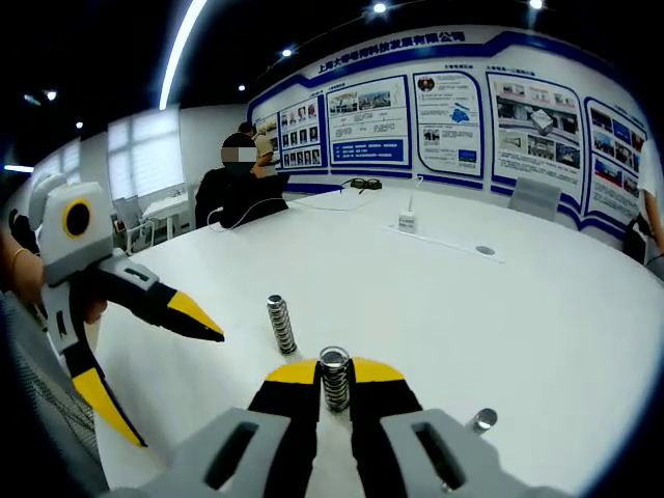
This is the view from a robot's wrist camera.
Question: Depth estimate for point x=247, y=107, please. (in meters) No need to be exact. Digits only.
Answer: 3.7

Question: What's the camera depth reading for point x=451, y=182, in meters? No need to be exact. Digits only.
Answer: 1.8

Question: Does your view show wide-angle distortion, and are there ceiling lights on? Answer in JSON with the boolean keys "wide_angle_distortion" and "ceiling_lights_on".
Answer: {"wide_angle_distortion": true, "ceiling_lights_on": true}

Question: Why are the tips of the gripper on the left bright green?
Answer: They aren't green; the tips of the gripper on the left are yellow.

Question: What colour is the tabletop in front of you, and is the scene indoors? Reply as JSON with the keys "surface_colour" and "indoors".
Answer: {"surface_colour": "white", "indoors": true}

